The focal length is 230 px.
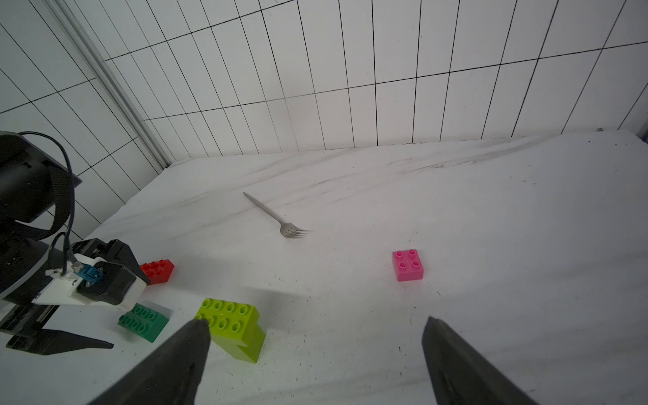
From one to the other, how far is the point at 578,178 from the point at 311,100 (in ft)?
1.627

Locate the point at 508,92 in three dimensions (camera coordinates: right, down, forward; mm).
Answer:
(363, -192, 424)

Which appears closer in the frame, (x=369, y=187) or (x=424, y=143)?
(x=369, y=187)

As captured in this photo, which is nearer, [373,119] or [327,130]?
[373,119]

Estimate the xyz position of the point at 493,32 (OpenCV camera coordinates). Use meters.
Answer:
(0.300, -0.266, 0.380)

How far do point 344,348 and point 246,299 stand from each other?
0.153m

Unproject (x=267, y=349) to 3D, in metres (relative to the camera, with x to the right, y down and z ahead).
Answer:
(-0.059, 0.167, 0.276)

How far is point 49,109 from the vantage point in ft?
1.778

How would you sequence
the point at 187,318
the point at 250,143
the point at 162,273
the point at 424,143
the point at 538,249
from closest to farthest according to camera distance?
the point at 538,249 → the point at 187,318 → the point at 162,273 → the point at 424,143 → the point at 250,143

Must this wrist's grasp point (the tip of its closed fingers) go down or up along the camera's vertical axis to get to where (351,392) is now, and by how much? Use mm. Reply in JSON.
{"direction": "down", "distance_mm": 128}

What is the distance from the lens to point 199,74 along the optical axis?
56.9 centimetres

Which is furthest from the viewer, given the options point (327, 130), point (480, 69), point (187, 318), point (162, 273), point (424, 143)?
point (327, 130)

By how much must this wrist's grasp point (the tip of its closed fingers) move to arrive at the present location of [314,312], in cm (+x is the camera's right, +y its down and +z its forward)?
(-0.2, 8.3, 20.1)

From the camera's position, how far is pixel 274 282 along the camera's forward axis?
342mm

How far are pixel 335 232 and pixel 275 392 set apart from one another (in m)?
0.217

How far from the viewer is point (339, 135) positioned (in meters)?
0.567

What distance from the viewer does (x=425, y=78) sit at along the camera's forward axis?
17.50 inches

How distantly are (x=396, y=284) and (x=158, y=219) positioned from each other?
53.8cm

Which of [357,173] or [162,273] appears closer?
[162,273]

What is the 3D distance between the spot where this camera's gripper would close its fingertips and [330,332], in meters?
0.203

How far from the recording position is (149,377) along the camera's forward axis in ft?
0.214

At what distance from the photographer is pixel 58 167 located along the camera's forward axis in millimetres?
244

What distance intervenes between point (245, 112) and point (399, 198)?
0.442 m

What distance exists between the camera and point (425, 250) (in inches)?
12.75

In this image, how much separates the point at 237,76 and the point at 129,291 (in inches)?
18.85

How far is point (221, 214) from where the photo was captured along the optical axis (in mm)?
496

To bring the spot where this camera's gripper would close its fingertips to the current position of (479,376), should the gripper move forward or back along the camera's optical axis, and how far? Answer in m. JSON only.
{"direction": "back", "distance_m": 0.031}
